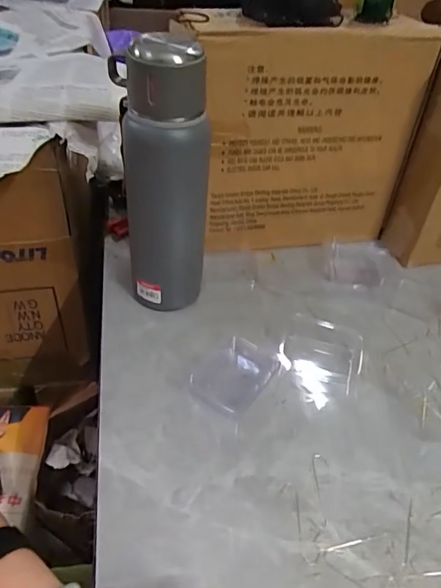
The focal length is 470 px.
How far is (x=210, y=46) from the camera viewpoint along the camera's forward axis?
473 millimetres

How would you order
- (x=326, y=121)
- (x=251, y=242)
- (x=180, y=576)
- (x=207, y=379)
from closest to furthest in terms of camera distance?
1. (x=180, y=576)
2. (x=207, y=379)
3. (x=326, y=121)
4. (x=251, y=242)

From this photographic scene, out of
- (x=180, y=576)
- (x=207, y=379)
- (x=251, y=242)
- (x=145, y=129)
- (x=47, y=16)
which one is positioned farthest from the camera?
(x=47, y=16)

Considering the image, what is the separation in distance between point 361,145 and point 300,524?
43.6 centimetres

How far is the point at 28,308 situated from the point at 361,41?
583 millimetres

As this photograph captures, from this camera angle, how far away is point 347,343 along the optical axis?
1.710ft

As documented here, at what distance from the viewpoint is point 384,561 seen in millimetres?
354

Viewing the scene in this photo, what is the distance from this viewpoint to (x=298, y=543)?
0.360m

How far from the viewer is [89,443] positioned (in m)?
0.762

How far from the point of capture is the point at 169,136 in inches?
15.96

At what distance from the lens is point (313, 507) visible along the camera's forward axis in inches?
15.04

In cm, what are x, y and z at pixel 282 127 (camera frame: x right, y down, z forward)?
(7.1, -19.2, 53.7)

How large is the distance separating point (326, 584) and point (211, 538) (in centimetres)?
9.0

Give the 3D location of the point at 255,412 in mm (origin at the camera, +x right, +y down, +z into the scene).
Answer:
(33, 113, 446)

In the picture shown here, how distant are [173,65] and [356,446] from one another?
367 millimetres

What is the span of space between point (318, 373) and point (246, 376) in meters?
0.077

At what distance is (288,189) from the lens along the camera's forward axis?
600mm

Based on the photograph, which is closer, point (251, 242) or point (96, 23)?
point (251, 242)

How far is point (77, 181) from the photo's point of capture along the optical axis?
1.990ft

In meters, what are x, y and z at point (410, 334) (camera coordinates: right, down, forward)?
(0.221, 0.047, 0.543)

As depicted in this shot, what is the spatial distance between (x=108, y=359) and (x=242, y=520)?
0.206 metres

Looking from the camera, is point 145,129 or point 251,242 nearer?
point 145,129
